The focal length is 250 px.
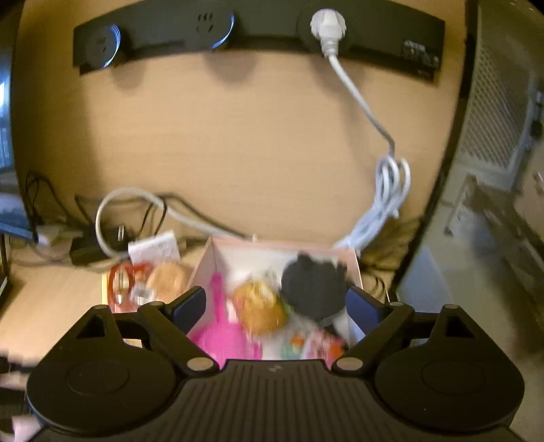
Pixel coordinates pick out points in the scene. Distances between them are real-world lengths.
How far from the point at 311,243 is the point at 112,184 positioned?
0.316 m

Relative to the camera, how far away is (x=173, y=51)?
0.225 m

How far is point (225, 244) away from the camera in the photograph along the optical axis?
311mm

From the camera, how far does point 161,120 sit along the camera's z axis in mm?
274

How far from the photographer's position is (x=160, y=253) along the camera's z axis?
1.056 feet

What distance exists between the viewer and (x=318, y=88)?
0.243m

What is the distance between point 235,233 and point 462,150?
0.307m

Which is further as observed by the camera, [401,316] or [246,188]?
[246,188]

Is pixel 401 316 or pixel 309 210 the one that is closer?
pixel 401 316

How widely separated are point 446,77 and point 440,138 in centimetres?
7.9

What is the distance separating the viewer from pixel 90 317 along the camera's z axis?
0.217 feet

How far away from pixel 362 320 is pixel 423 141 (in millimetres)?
253

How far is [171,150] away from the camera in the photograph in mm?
297

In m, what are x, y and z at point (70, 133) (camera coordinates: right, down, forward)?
(-0.322, -0.152, 0.281)

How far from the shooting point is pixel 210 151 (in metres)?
0.296

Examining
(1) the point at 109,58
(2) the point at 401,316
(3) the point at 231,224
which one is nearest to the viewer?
(2) the point at 401,316

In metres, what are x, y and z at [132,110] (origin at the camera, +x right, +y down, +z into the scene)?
(-0.186, -0.156, 0.267)

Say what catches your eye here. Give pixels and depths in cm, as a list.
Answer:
- white plug (327, 22): 17.0 cm
- small colourful packet (312, 343): 22.8 cm
- pink box (203, 261): 27.3 cm
- black socket strip (257, 27): 20.1 cm
- wrapped bun (261, 307): 25.4 cm
- black plush toy (312, 282): 26.1 cm
